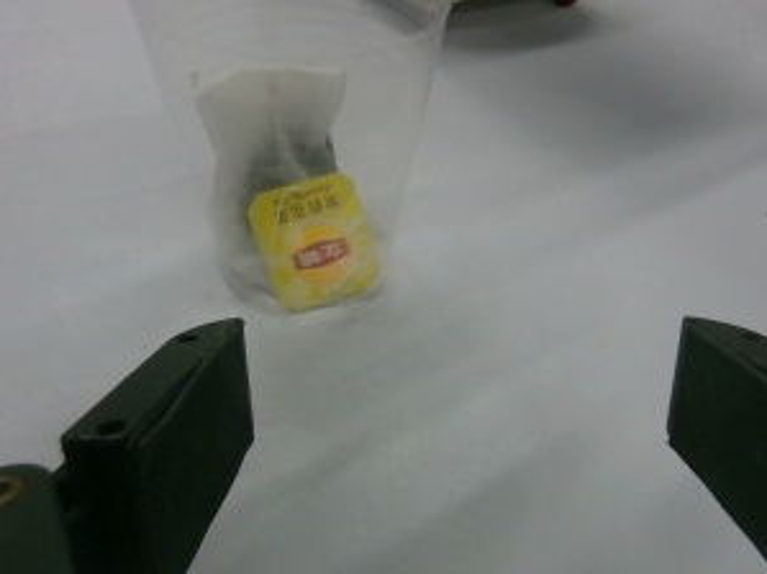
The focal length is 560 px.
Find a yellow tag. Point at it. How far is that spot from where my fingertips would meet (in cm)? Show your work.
Where the fingertips would meet: pixel (465, 344), depth: about 11.4 cm
Yellow tag: pixel (311, 226), depth: about 14.5 cm
Forward = object depth - fingertip depth = 14.5 - 11.4 = 3.1 cm
Right of the fingertips: about -3.7 cm
Down from the fingertips: about -2.9 cm
Total distance = sqrt(forward^2 + right^2 + down^2) = sqrt(3.1^2 + (-3.7)^2 + (-2.9)^2) = 5.6 cm
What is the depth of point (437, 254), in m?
0.173
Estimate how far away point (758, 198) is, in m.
0.212
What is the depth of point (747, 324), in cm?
17.0
